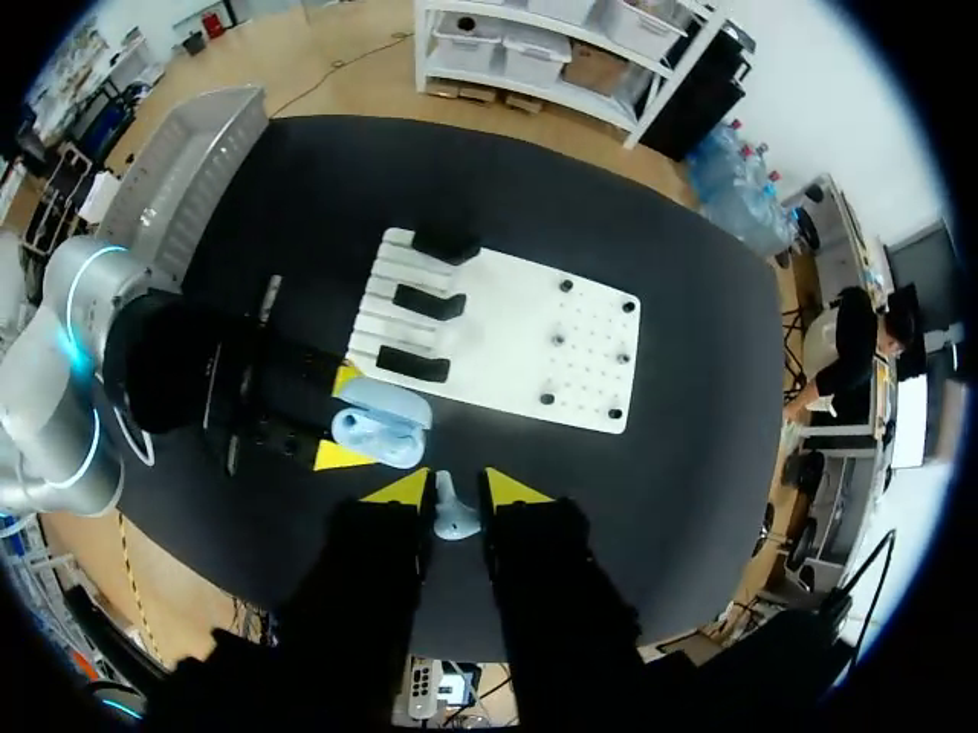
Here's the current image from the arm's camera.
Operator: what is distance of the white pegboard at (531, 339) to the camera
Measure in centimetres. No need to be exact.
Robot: 32 centimetres
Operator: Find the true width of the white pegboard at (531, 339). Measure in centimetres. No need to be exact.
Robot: 16 centimetres
